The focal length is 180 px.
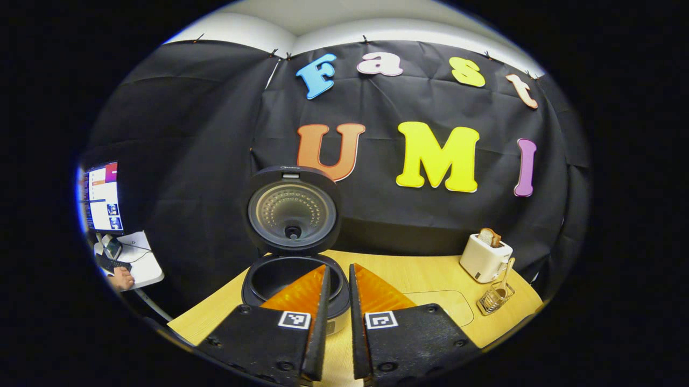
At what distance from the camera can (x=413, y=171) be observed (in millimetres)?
594

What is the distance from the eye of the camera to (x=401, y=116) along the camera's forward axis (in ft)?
1.897

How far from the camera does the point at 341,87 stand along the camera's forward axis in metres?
0.659

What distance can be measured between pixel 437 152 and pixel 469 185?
0.617ft

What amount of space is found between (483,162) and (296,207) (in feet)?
2.173

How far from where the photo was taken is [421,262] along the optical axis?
24.09 inches

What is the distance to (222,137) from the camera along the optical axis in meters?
0.635

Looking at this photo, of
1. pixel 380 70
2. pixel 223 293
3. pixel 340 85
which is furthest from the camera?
pixel 340 85

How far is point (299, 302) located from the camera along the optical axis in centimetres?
7.6

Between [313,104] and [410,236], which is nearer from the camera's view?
[410,236]

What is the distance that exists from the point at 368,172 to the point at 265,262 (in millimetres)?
509

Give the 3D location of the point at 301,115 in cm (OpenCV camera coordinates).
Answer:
(-20.6, -43.9, 73.3)

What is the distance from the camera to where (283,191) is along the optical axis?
0.328 m

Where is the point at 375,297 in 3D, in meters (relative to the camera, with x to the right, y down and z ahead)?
(0.018, 0.065, 0.078)

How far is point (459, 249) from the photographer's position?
1.968ft

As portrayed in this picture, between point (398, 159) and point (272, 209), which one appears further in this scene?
point (398, 159)

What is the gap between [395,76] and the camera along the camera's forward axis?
0.553m

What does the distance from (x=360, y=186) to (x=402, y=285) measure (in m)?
0.445

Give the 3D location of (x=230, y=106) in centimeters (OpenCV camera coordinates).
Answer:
(-58.3, -51.3, 61.5)

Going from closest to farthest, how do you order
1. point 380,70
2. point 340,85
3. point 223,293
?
point 223,293, point 380,70, point 340,85

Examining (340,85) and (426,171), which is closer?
(426,171)

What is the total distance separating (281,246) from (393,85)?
79.2cm

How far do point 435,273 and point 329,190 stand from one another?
1.751 feet
